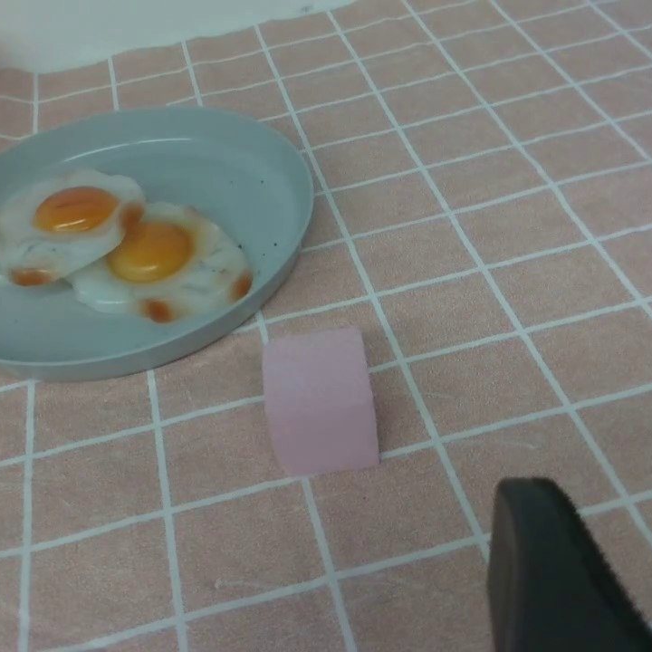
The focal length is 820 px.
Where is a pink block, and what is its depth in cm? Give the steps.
Position in the image: (317, 388)
Edge pixels: (308, 334), (329, 470)
Span in the image = sqrt((329 - 308)^2 + (470 - 334)^2) = 138 px
Real span ≈ 4.7 cm
Distance = focal length * real span / span in the image = 820 * 4.7 / 138 = 27.9 cm
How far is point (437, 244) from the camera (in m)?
0.359
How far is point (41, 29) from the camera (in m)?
0.511
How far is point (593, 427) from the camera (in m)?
0.283
